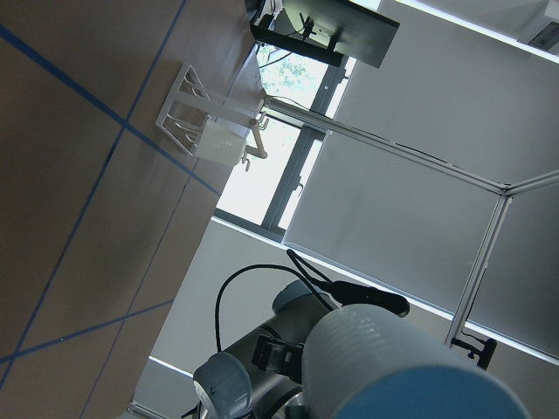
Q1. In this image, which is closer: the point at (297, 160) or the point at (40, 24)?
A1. It's the point at (40, 24).

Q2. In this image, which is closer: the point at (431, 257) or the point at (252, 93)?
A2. It's the point at (252, 93).

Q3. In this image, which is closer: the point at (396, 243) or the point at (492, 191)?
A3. It's the point at (492, 191).

